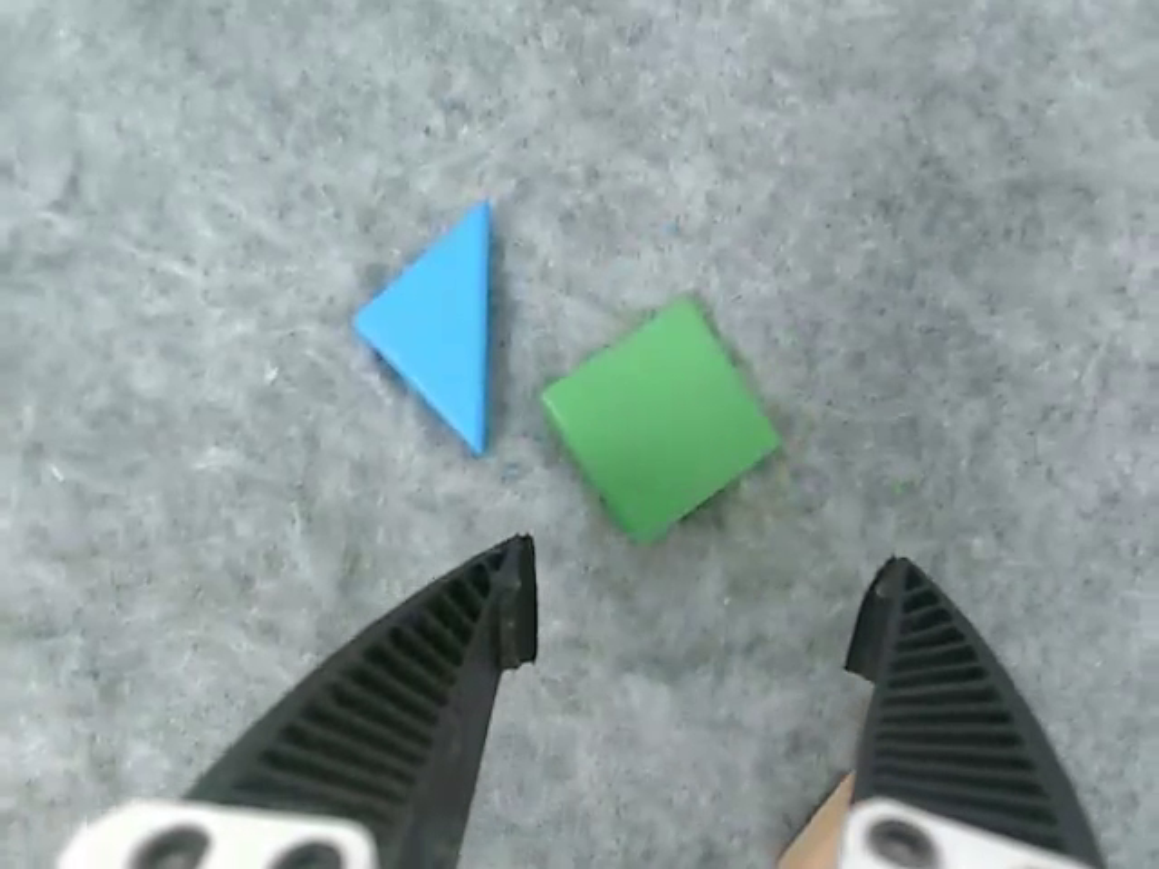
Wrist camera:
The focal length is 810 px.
I need the width of the green square at (661, 417). Use mm. Just the number. 36
How far does the camera sit from the green square at (661, 417)? Use mm. Just the number. 157
What distance separates the light blue triangle at (444, 335) from the camera? Use mm. Just the number. 152
